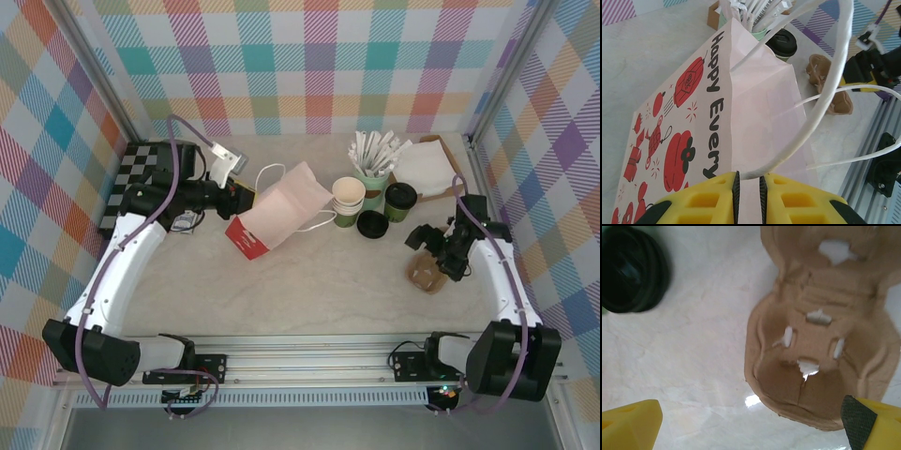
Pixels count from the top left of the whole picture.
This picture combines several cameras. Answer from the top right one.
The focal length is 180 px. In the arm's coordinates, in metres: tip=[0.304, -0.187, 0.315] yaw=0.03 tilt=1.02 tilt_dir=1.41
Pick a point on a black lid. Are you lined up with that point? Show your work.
Black lid: pixel (783, 42)
Spot straight below the gripper: (750, 181)
Offset right in the picture ≈ 0.139 m
Offset up in the picture ≈ 0.357 m
Picture right, in the arm's axes = (cos(yaw), sin(yaw)) = (cos(0.03), sin(0.03)) = (1.000, 0.030)
Picture up, in the arm's axes = (-sin(yaw), cos(yaw)) = (-0.030, 1.000)
Move = offset right × picture right + offset up × picture up = 0.139 × (1.000, 0.030) + 0.357 × (-0.030, 1.000) = (0.128, 0.361) m
New position = tip + move = (0.304, -0.187) + (0.128, 0.361) = (0.432, 0.174) m
Length of the move = √(0.128² + 0.361²) = 0.383 m
Lined up (within 0.02 m)? 0.383 ≥ 0.02, so no
